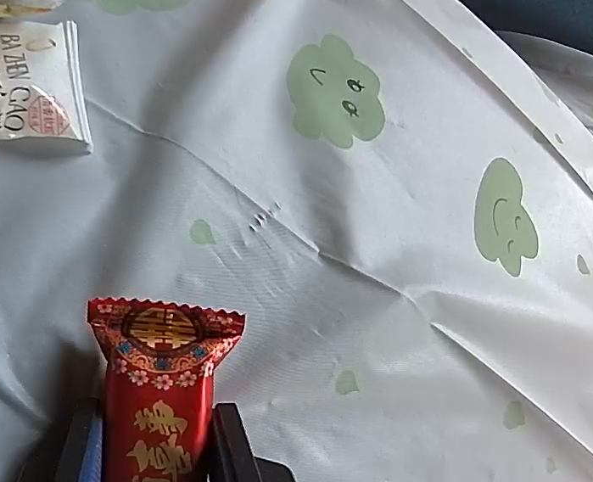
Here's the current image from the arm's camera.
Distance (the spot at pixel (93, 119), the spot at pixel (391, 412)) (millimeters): 126
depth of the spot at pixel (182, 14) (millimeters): 181
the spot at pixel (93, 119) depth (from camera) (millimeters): 143
